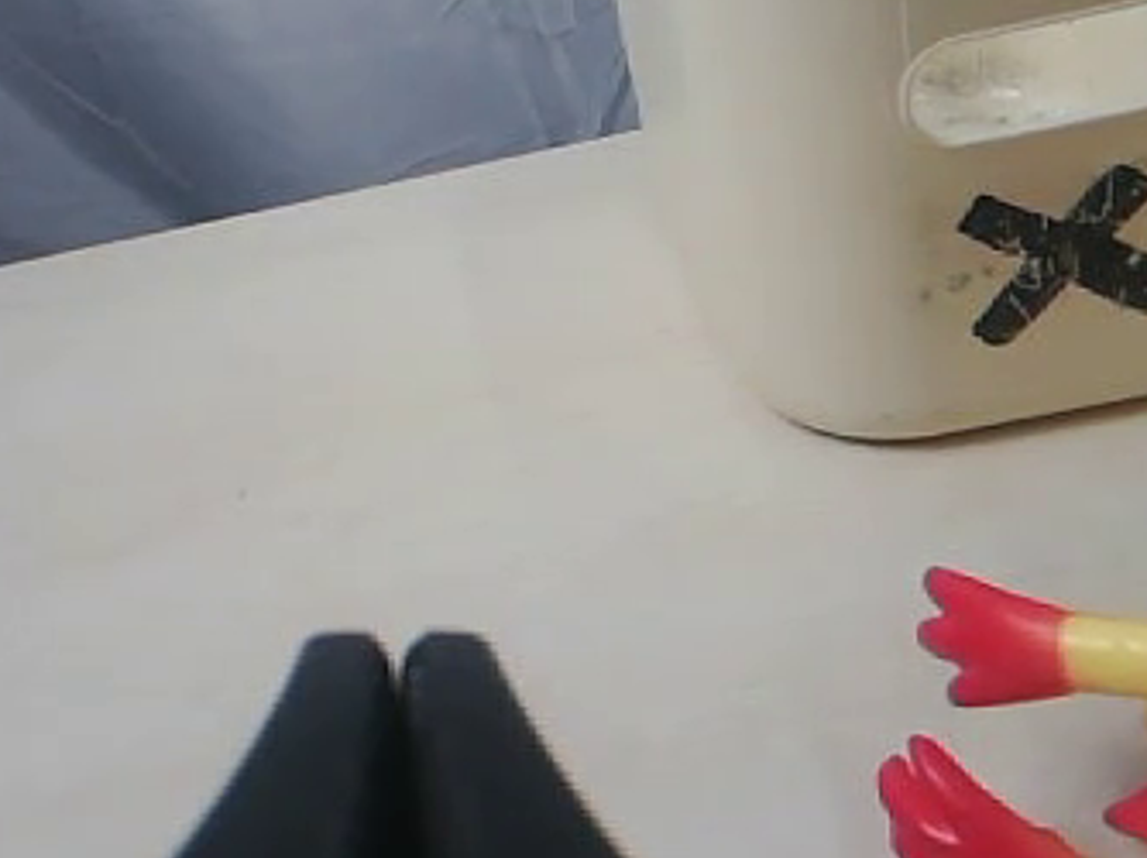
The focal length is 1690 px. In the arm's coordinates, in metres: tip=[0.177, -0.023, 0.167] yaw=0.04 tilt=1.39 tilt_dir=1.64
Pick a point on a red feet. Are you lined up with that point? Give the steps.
Red feet: pixel (956, 832)
Spot straight below the gripper: below the picture
Error right in the picture ≈ 0.078 m
Error up in the picture ≈ 0.139 m
Picture right, in the arm's axes = (cos(yaw), sin(yaw)) = (cos(0.04), sin(0.04)) = (0.999, 0.040)
Picture up, in the arm's axes = (-sin(yaw), cos(yaw)) = (-0.040, 0.999)
Move = error right × picture right + error up × picture up = 0.078 × (0.999, 0.040) + 0.139 × (-0.040, 0.999) = (0.072, 0.142) m
Target = tip + move = (0.177, -0.023) + (0.072, 0.142) = (0.249, 0.119) m
Distance to move = √(0.072² + 0.142²) = 0.159 m
Lined up (within 0.02 m)? 0.159 ≥ 0.02, so no
